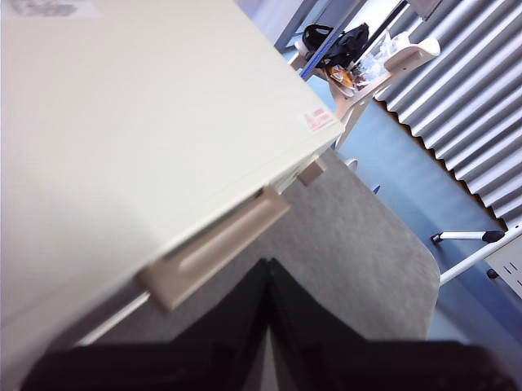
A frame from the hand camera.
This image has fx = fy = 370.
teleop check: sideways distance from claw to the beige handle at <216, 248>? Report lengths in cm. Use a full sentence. In the left-right direction, the beige handle at <216, 248> is displaced from the claw by 3.3 centimeters left.
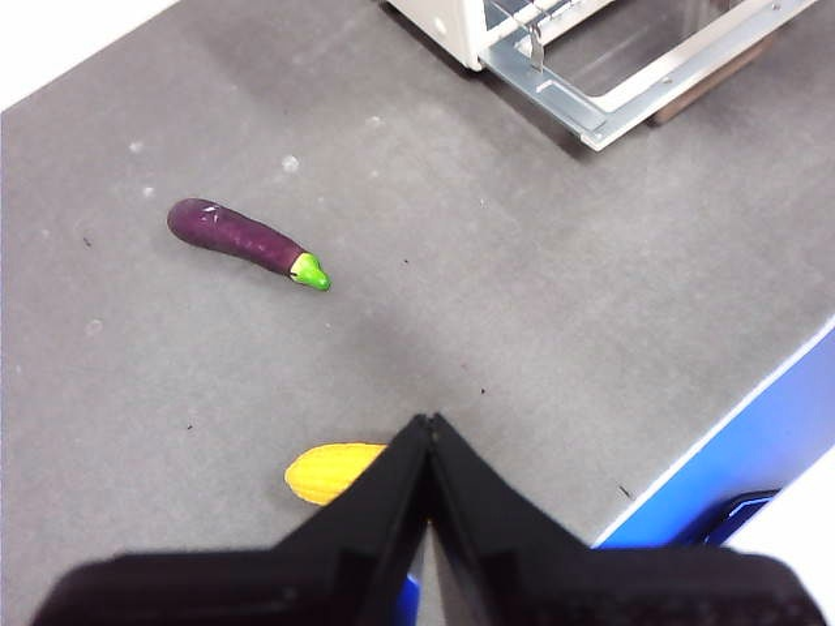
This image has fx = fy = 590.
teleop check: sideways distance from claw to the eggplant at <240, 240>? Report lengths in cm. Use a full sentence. In the left-right direction, the eggplant at <240, 240> is displaced from the claw by 15.9 centimeters left.
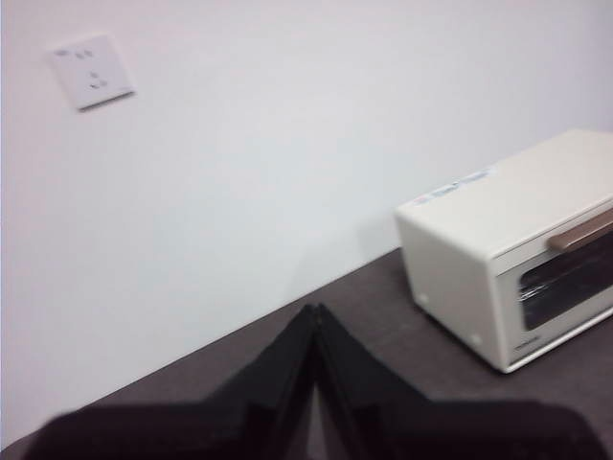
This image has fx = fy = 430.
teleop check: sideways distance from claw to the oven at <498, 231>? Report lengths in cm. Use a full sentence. In the left-right direction, the oven at <498, 231> is displaced from the claw by 21.3 centimeters right.
